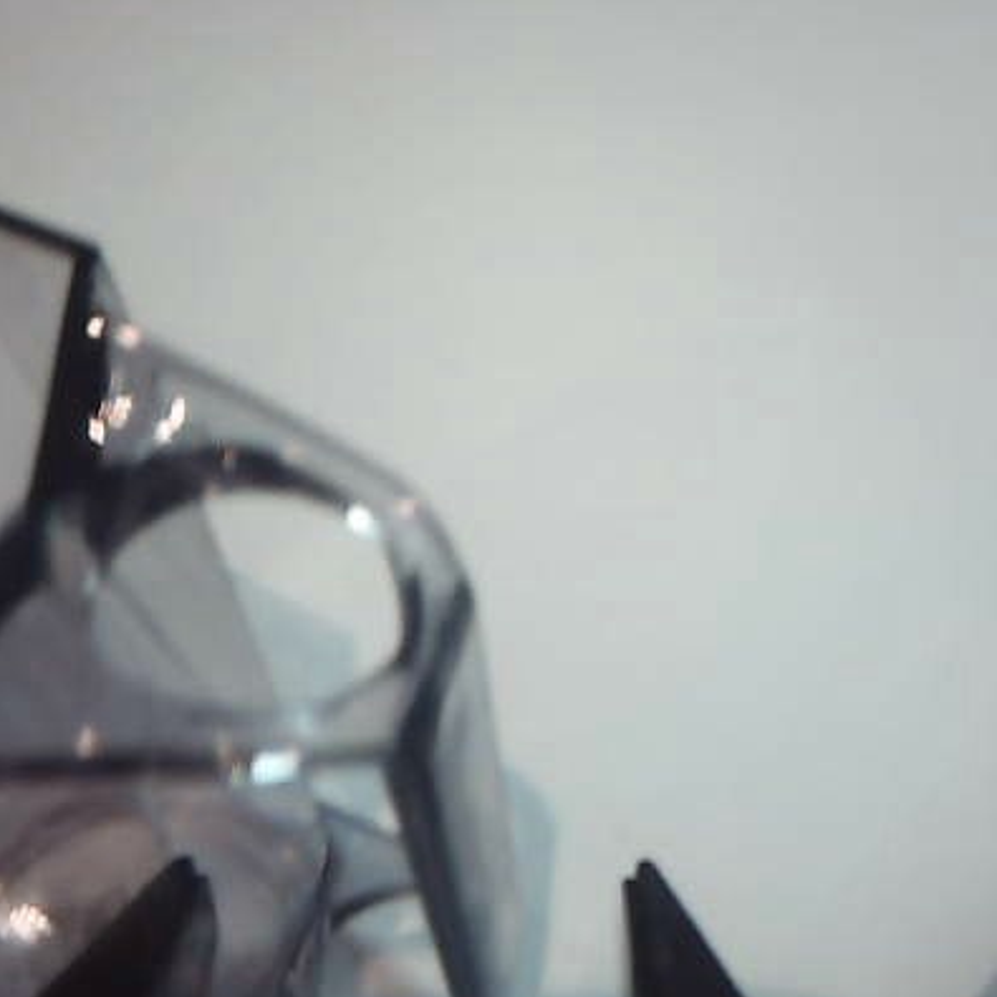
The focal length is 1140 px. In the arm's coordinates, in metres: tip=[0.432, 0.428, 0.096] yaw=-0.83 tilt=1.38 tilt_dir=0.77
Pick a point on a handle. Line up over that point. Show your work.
Handle: pixel (369, 690)
Spot straight below the gripper: below the image
Gap right in the image ≈ -0.026 m
Gap up in the image ≈ 0.067 m
Image right, in the arm's axes = (cos(yaw), sin(yaw)) = (cos(-0.83), sin(-0.83)) = (0.675, -0.738)
Image up, in the arm's axes = (-sin(yaw), cos(yaw)) = (0.738, 0.675)
Move = gap right × image right + gap up × image up = -0.026 × (0.675, -0.738) + 0.067 × (0.738, 0.675) = (0.032, 0.064) m
Goal = tip + move = (0.432, 0.428) + (0.032, 0.064) = (0.464, 0.492) m
Distance to move = √(0.032² + 0.064²) = 0.072 m
Lined up before the move (within 0.02 m)? 0.072 ≥ 0.02, so no
